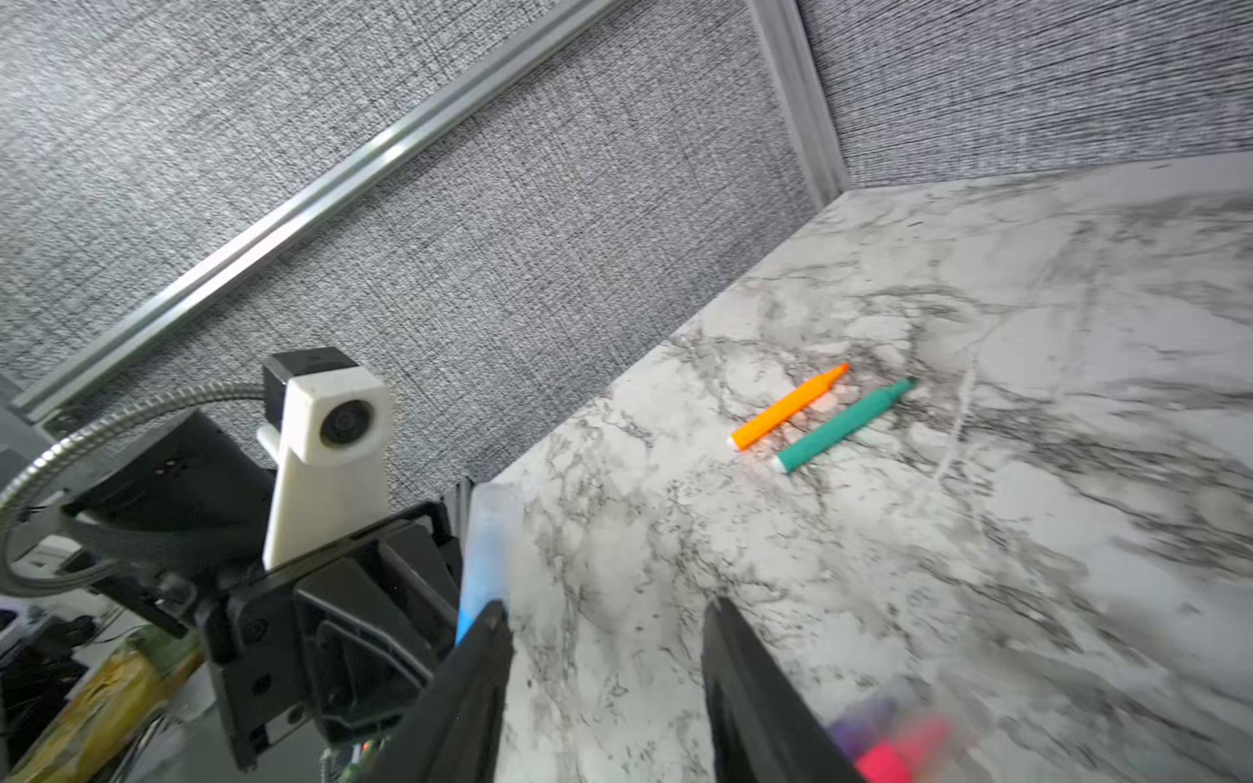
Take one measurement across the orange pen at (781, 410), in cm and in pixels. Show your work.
Physical size: about 12.1 cm
Edges: (732, 445), (847, 364)
Size in the image = sqrt((847 - 732)^2 + (445 - 364)^2) = 141 px
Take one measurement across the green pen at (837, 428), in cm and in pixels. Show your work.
Physical size: about 11.9 cm
Edges: (777, 468), (911, 379)
Size in the image = sqrt((911 - 777)^2 + (468 - 379)^2) = 161 px
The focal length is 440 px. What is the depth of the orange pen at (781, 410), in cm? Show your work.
Depth = focal length * physical size / size in the image = 440 * 12.1 / 141 = 37.8 cm
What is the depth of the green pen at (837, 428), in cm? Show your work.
Depth = focal length * physical size / size in the image = 440 * 11.9 / 161 = 32.5 cm
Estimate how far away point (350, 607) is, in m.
0.16
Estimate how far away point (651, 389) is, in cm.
55.2
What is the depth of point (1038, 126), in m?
0.46
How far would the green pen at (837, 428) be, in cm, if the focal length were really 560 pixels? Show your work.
Depth = focal length * physical size / size in the image = 560 * 11.9 / 161 = 41.4 cm
